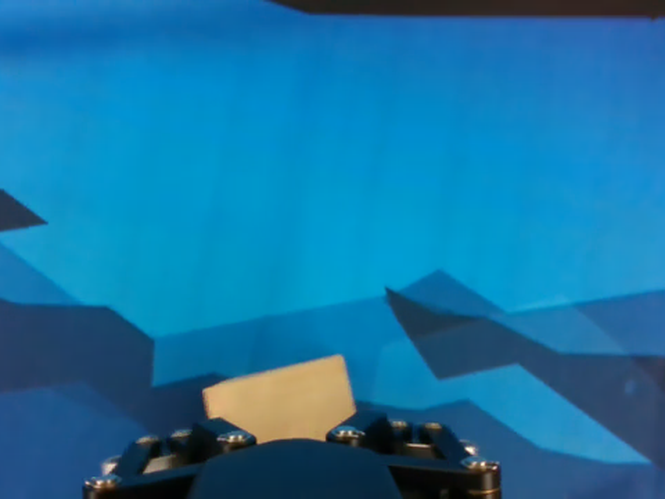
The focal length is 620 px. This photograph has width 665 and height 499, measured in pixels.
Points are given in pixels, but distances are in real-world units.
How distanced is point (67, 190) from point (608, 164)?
0.29 metres

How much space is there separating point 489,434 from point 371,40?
21.7 centimetres

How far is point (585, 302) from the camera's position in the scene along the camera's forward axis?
33.1 cm

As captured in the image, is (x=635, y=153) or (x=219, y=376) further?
(x=635, y=153)

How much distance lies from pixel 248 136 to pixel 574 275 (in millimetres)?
186

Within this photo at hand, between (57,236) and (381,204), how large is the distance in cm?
17.3

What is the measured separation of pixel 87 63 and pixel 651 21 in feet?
1.01

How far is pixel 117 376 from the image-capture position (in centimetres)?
31.8

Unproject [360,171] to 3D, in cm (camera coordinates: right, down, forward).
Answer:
(1.5, -4.2, 33.7)

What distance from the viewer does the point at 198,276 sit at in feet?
1.07

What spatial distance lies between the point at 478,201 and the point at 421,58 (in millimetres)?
84

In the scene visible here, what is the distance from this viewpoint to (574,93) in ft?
1.13

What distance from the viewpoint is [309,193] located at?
0.33 m

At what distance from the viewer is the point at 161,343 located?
321 millimetres

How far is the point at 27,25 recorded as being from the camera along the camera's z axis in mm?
339

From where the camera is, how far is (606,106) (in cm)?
34.5

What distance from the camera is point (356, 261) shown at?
0.33 metres

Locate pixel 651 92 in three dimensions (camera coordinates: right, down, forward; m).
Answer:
(0.171, -0.084, 0.347)

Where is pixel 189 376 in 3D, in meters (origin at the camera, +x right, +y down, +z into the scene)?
(-0.074, 0.066, 0.320)
